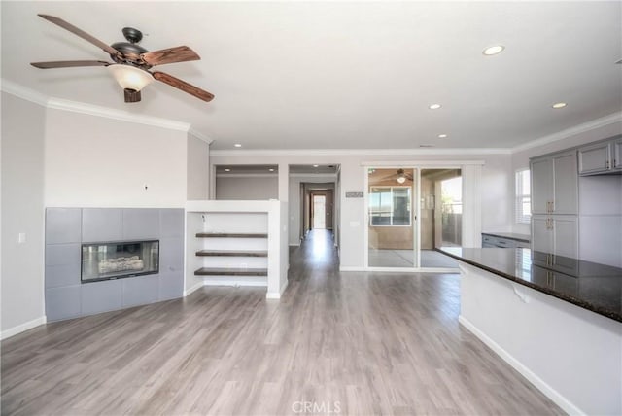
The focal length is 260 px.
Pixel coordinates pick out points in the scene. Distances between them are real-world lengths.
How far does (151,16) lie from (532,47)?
114 inches

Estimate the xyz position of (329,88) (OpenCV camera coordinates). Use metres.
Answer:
(0.21, -1.31, 2.89)

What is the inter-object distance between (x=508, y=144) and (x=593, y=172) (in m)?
2.15

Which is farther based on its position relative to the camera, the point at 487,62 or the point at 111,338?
the point at 111,338

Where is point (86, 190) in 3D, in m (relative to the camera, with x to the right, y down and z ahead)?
(-2.97, -0.23, 3.48)

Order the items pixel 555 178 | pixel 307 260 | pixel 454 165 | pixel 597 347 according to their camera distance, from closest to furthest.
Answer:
pixel 597 347 < pixel 555 178 < pixel 454 165 < pixel 307 260

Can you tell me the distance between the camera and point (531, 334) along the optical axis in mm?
2152

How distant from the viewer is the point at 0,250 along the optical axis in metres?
2.79

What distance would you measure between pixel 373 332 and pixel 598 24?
3.22 m

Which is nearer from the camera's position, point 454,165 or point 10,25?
point 10,25

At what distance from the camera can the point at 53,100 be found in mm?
3225

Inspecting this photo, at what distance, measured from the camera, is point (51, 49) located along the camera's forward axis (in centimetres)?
221

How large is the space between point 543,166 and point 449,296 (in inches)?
98.4

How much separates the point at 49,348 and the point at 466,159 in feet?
23.6

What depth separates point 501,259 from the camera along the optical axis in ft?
8.67

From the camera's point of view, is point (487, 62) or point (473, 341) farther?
point (473, 341)

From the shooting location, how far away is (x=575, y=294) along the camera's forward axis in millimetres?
1549

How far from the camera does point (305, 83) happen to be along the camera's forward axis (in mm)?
2754

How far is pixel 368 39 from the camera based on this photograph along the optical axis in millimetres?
2037

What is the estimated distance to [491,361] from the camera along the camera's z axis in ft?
7.92

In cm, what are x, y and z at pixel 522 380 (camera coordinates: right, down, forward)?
(172, 141, 214)

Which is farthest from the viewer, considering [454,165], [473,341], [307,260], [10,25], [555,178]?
[307,260]

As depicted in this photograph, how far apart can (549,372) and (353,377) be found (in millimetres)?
1462
